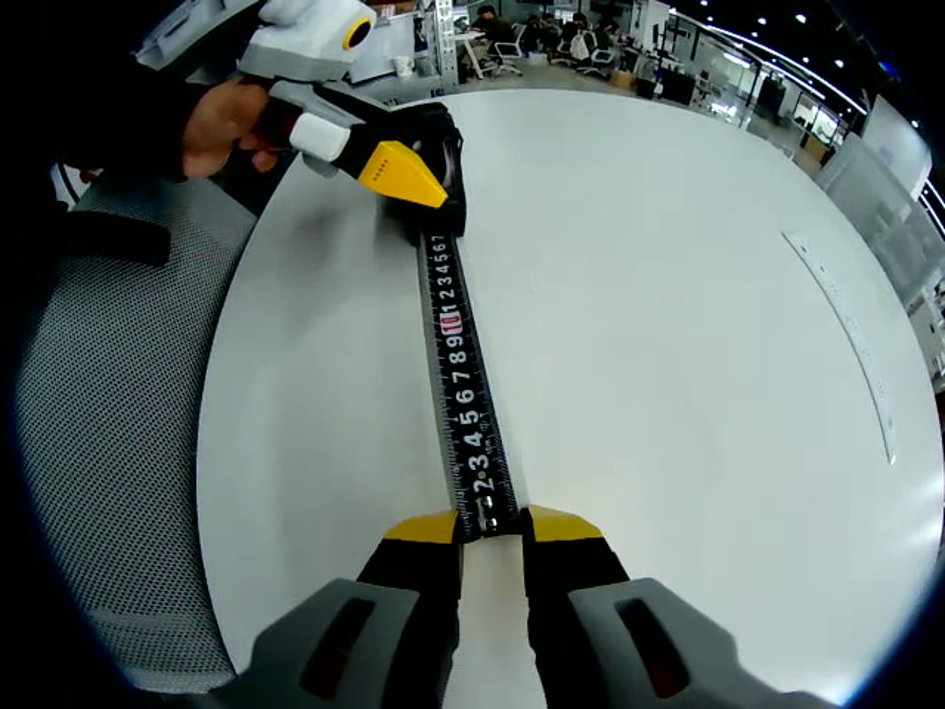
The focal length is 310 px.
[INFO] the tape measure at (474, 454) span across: 2 centimeters
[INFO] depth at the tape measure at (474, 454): 12 centimeters
